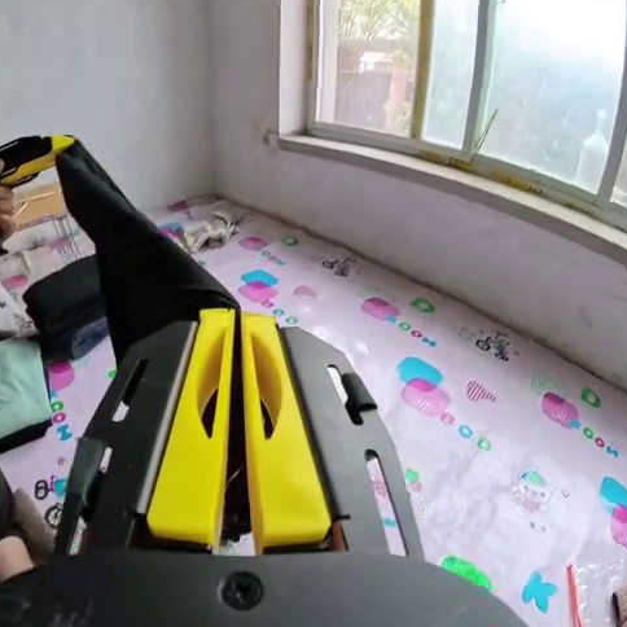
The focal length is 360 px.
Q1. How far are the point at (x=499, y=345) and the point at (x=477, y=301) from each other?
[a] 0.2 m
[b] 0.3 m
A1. b

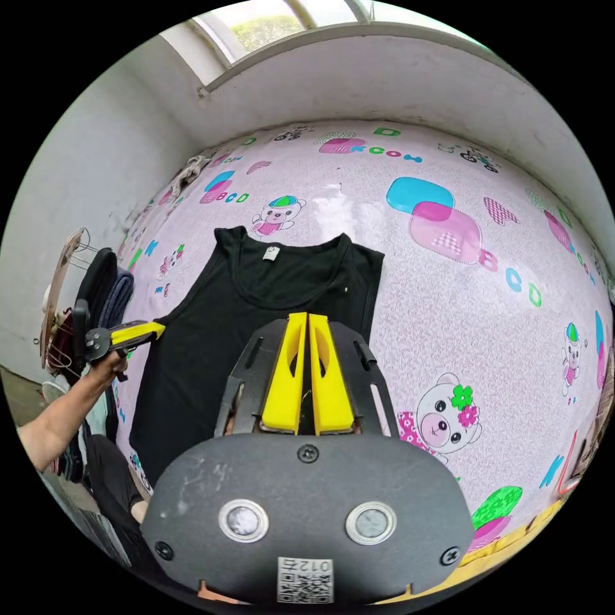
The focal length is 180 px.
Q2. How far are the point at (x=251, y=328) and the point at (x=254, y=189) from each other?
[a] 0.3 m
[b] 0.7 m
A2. b

